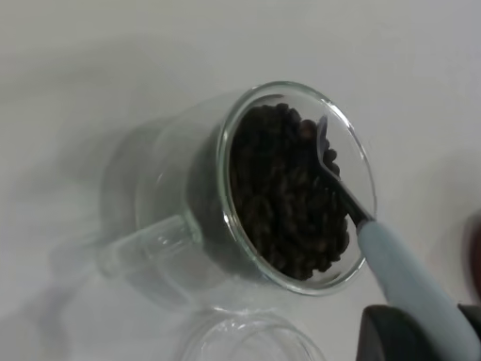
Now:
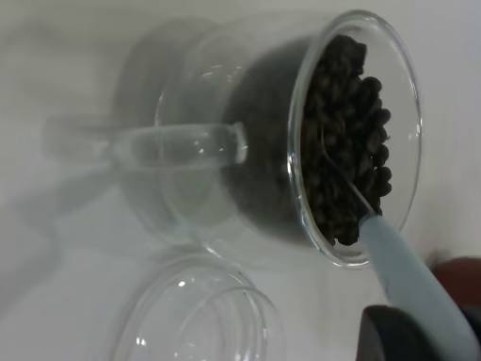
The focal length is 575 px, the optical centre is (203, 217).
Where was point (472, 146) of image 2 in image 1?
[475, 100]
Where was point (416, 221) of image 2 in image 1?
[437, 194]
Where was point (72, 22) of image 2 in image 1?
[46, 175]
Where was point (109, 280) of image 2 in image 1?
[147, 360]
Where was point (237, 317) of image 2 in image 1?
[278, 348]
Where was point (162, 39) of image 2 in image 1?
[123, 153]
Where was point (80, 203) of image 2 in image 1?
[100, 308]
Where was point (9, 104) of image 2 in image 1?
[18, 258]
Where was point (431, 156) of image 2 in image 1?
[431, 130]
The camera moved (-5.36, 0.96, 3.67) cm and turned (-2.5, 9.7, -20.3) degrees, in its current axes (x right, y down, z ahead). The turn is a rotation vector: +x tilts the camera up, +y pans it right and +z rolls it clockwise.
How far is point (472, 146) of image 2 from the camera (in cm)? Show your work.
Same point in image 1: (475, 100)
Lens distortion: small
With the camera's turn undone = (475, 100) rotated by (2.5, -9.7, 20.3) degrees = (393, 162)
Disparity in x = 393 - 472 = -79 px
Pixels from centre = 393 - 203 = 190 px
Depth = (focal length × move right - pixels from centre × move ahead) / disparity = (575 × (-5.36) - 190 × 3.67) / (-79) = (-3082 - 697.3) / (-79) = -3779.3 / (-79) = 47.8 cm
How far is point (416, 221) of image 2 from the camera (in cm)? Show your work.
Same point in image 1: (437, 194)
Lens distortion: small
With the camera's turn undone = (437, 194) rotated by (2.5, -9.7, 20.3) degrees = (330, 233)
Disparity in x = 330 - 416 = -86 px
Pixels from centre = 330 - 203 = 127 px
Depth = (focal length × move right - pixels from centre × move ahead) / disparity = (575 × (-5.36) - 127 × 3.67) / (-86) = (-3082 - 466.09) / (-86) = -3548.09 / (-86) = 41.3 cm
